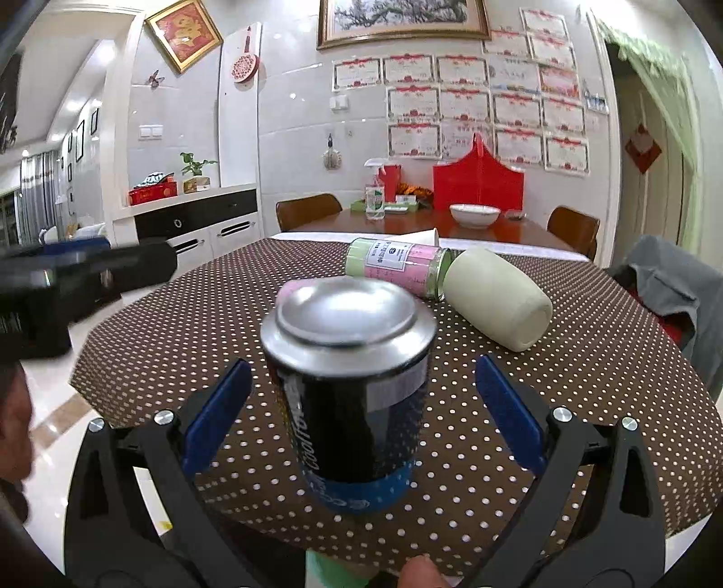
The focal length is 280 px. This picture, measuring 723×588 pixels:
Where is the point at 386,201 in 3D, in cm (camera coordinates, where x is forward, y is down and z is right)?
(127.7, -36.4, 10.6)

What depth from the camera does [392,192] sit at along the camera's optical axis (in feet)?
4.196

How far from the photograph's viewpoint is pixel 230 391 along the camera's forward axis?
89 millimetres

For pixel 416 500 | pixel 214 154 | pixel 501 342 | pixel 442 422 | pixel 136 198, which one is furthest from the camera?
pixel 214 154

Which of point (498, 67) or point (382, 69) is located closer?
point (498, 67)

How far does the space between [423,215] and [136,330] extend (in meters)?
0.975

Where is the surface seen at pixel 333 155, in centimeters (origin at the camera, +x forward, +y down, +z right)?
(144.4, -68.7, -16.6)

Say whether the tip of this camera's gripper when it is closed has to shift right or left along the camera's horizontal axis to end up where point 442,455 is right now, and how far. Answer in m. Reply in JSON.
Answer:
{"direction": "right", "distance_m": 0.049}

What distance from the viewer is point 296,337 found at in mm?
83

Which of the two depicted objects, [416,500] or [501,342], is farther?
[501,342]

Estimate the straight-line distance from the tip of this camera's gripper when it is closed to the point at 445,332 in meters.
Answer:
0.177

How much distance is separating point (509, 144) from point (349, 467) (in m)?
1.481

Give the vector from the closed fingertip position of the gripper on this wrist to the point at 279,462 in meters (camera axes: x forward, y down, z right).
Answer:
(0.013, 0.078, -0.054)

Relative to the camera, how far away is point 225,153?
161.5 cm

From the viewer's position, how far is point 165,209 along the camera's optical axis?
1008mm

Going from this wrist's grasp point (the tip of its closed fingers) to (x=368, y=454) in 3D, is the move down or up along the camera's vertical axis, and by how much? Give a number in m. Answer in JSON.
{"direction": "down", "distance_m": 0.029}

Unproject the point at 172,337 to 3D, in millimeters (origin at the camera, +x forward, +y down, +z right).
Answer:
(270, 69, -227)

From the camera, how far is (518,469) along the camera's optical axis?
0.124 m

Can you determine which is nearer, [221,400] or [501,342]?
[221,400]

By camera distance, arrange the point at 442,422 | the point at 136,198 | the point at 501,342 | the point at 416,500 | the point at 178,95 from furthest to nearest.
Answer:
1. the point at 178,95
2. the point at 136,198
3. the point at 501,342
4. the point at 442,422
5. the point at 416,500

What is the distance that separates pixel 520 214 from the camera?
104.7 cm

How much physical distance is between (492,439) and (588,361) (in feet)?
0.504

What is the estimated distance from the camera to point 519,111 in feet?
3.451

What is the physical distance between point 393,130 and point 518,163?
66.2cm

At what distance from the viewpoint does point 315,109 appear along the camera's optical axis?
137.3cm

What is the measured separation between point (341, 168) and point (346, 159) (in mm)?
57

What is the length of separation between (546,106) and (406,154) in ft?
2.695
